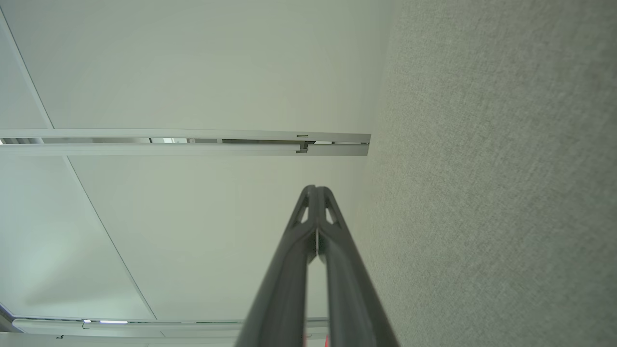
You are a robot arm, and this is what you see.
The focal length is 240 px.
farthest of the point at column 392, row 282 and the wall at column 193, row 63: wall at column 193, row 63
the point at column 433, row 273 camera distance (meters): 0.223
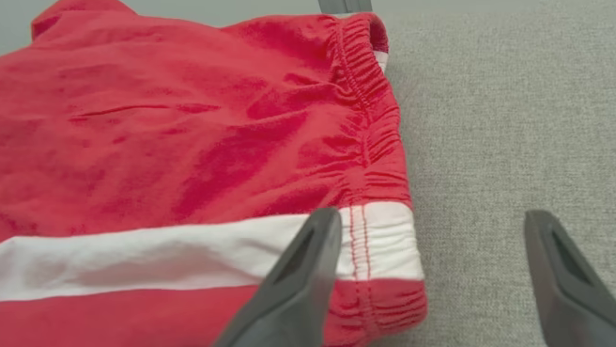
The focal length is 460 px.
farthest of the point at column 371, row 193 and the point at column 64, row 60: point at column 64, row 60
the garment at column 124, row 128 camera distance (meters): 0.231
